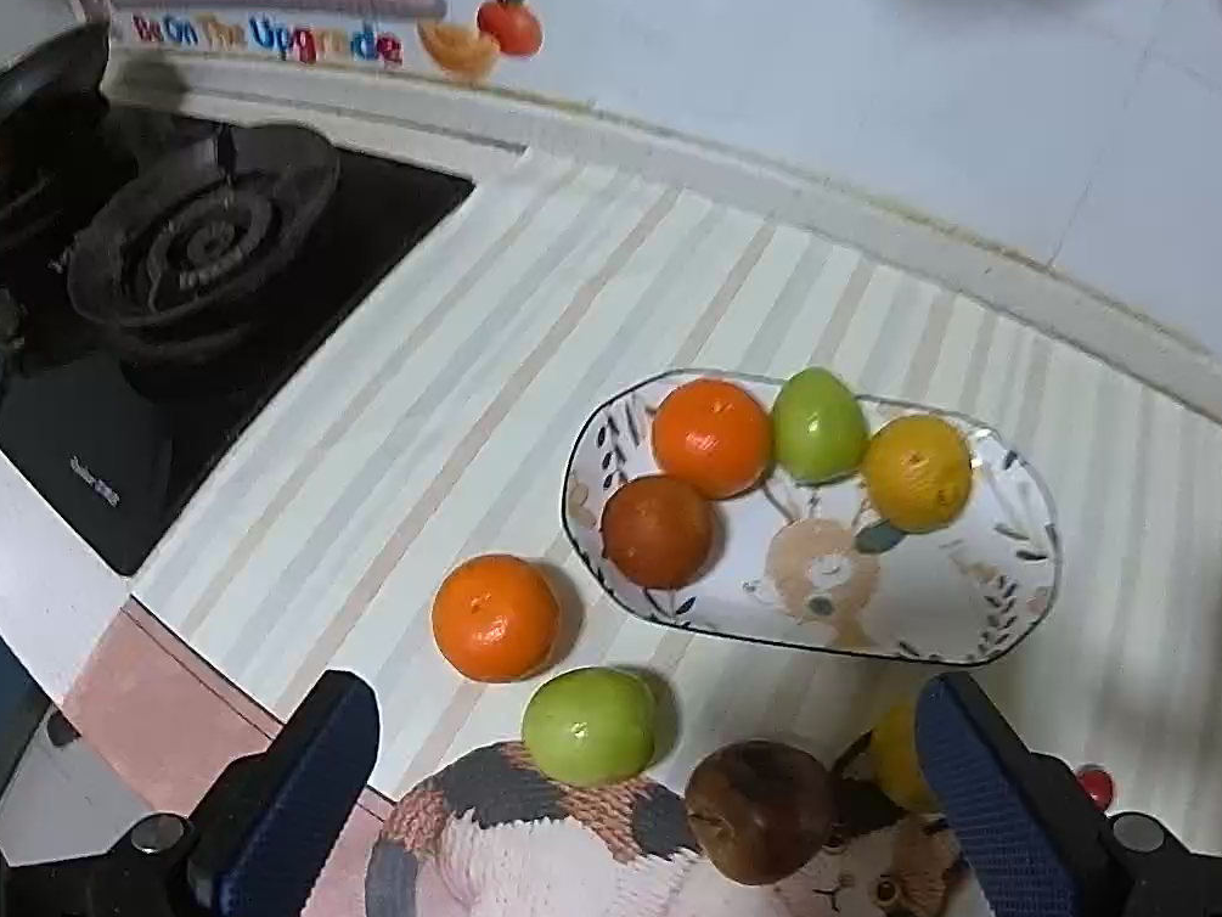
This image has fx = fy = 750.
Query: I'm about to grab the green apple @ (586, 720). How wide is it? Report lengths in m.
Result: Around 0.058 m across.
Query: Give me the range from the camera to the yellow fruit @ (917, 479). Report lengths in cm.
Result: Roughly 36.3 cm.
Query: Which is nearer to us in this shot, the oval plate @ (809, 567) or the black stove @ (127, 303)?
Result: The oval plate, by the look of it.
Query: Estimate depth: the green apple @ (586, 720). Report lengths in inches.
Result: Looks like 12.2 in.
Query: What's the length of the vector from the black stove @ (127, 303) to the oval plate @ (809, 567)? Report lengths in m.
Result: 0.534 m or so.
